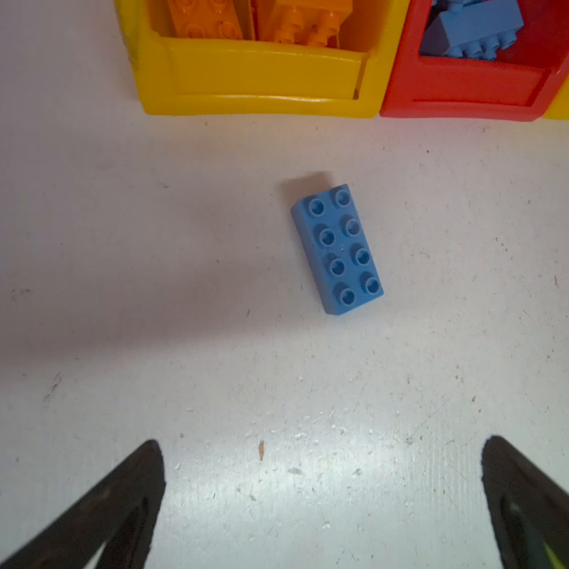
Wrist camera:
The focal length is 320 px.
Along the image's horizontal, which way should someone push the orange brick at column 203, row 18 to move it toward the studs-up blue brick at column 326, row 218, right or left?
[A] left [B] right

[B] right

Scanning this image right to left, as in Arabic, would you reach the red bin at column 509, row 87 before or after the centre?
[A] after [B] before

[B] before

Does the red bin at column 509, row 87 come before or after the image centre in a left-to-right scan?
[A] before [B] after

[B] after

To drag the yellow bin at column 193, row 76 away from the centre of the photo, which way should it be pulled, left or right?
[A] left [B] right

[A] left

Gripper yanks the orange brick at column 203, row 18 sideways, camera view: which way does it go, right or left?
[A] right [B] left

[A] right

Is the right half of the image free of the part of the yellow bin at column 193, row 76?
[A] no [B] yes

[B] yes

